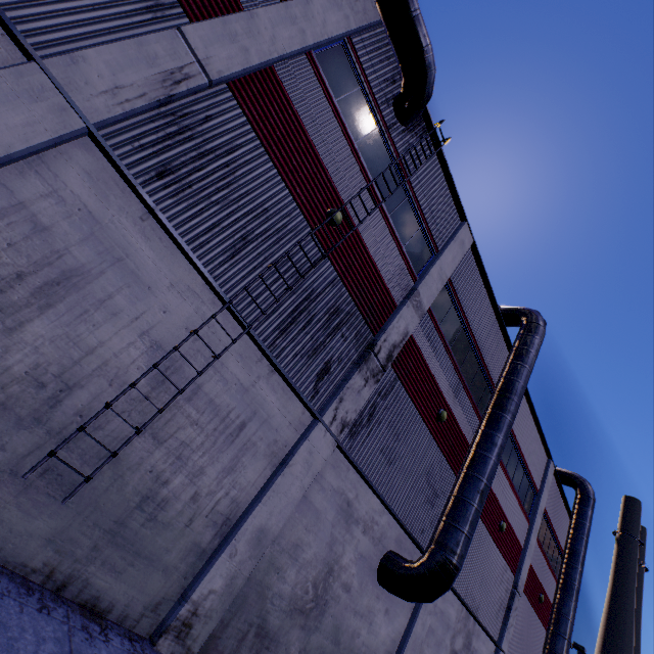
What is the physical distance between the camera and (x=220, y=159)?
665 cm

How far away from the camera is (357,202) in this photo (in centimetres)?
925

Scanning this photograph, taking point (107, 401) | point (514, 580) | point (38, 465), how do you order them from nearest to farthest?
1. point (38, 465)
2. point (107, 401)
3. point (514, 580)

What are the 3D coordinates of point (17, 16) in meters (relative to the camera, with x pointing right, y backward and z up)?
(-4.45, -4.71, 4.46)

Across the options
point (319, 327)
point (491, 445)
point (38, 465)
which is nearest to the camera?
point (38, 465)

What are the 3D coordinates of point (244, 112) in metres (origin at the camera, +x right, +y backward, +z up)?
(-1.77, -7.02, 4.60)

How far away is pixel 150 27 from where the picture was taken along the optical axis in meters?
5.84

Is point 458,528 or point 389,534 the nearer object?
point 458,528

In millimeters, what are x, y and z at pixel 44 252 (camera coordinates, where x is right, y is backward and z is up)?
(-4209, -4871, 1104)

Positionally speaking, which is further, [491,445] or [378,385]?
[491,445]

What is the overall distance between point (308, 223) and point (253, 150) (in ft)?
6.42

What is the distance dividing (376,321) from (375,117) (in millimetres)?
6191

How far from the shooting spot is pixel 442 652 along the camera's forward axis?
39.1 ft

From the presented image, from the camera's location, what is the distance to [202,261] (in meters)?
6.40

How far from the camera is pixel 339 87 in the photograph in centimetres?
904

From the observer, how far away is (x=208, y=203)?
6492 millimetres

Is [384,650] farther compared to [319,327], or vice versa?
[384,650]

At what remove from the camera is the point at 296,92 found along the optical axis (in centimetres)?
793

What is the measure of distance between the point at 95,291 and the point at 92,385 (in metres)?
1.51

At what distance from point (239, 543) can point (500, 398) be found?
389 inches

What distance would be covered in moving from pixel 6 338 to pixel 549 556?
27876 millimetres

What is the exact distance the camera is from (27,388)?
15.5 ft

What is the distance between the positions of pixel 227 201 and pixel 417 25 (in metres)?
7.47
